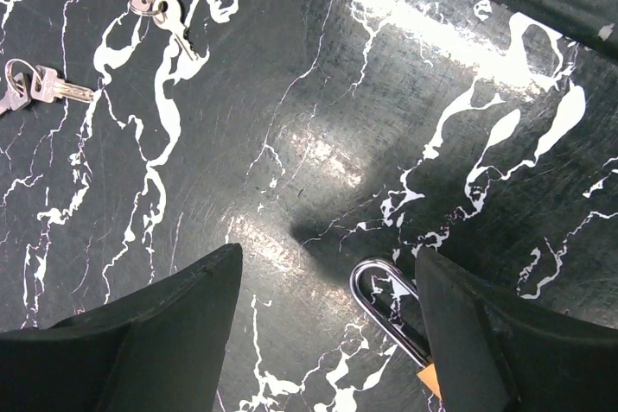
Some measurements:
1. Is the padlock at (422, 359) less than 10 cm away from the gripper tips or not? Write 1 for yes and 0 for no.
1
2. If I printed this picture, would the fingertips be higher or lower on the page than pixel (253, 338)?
Higher.
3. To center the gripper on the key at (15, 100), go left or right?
Left.
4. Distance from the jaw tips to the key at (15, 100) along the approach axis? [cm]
9.9 cm.
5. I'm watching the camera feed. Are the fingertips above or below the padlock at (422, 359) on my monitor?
Above.
